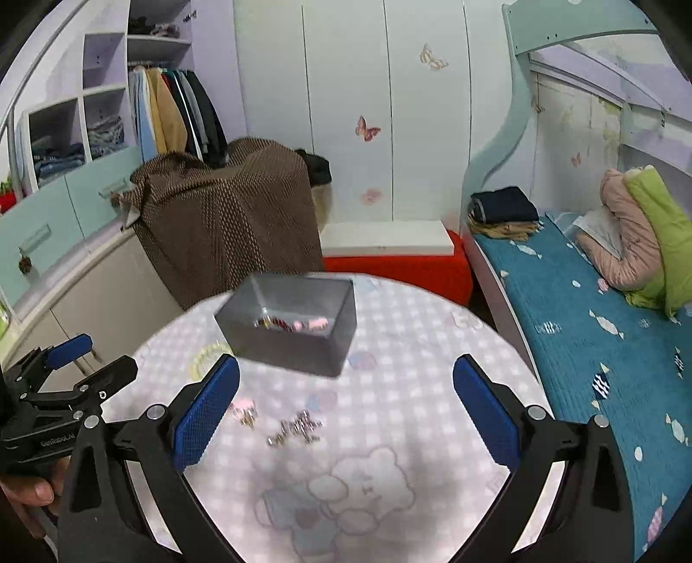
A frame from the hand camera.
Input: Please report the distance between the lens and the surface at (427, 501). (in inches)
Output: 6.1 inches
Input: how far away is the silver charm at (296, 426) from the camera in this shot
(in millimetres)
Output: 230 millimetres
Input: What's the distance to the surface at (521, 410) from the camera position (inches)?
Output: 2.5 inches
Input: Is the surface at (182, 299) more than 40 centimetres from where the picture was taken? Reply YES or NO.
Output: YES
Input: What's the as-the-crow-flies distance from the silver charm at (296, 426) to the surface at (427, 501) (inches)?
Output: 5.6 inches
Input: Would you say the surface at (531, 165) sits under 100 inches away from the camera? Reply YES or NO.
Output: YES
